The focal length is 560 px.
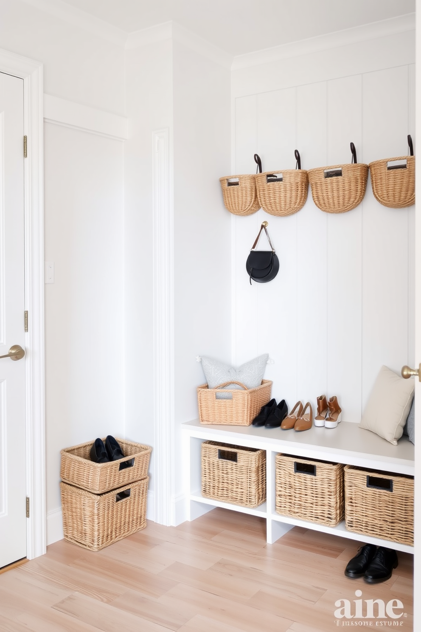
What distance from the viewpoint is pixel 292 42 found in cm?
307

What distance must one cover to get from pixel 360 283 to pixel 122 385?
1413 millimetres

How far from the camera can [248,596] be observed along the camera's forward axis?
2.29 metres

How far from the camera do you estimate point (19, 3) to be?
2.49 meters

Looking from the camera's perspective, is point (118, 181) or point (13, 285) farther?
point (118, 181)

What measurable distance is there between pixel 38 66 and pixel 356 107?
1601mm

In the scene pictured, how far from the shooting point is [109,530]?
2.75m

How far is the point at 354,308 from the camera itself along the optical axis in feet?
9.87

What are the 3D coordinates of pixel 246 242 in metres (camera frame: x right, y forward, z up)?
(0.22, 3.39, 0.44)

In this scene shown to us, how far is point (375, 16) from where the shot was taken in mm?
2766

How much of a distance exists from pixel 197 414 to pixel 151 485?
17.8 inches

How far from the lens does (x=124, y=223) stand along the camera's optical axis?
3125mm

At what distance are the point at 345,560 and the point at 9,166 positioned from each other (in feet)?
7.66

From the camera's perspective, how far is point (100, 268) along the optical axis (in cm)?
301

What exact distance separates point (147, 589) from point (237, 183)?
7.02 ft

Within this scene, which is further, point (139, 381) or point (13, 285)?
point (139, 381)

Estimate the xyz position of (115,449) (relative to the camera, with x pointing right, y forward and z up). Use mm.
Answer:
(-494, 2922, -692)

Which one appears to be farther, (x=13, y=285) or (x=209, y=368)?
(x=209, y=368)

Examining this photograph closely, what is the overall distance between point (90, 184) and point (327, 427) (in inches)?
69.6

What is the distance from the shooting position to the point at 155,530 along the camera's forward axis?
2920 mm

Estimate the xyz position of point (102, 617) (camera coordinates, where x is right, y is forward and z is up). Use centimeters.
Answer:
(-41, 215, -115)
